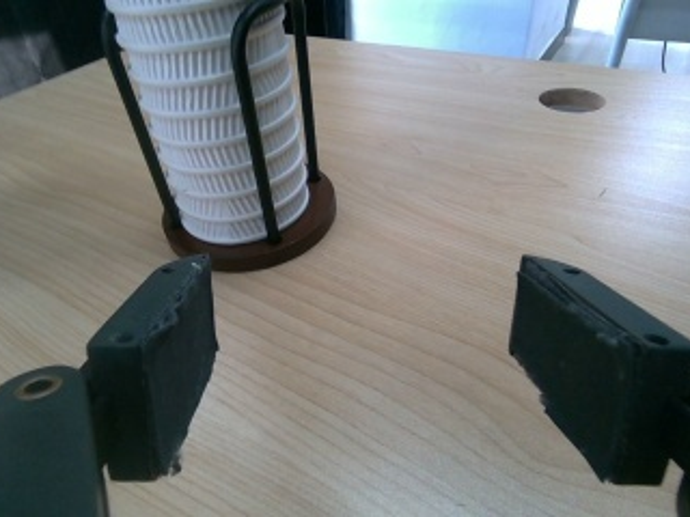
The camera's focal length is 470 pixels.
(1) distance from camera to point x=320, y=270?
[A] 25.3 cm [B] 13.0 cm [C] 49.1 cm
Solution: A
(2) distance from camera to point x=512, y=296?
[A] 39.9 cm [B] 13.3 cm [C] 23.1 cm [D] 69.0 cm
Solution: C
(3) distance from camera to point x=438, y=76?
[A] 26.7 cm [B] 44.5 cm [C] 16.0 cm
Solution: B
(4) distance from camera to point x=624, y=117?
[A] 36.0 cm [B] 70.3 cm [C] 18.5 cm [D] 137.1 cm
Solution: A
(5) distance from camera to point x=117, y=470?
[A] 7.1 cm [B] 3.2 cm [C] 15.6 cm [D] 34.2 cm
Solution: A
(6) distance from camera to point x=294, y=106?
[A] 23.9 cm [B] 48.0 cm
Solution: A
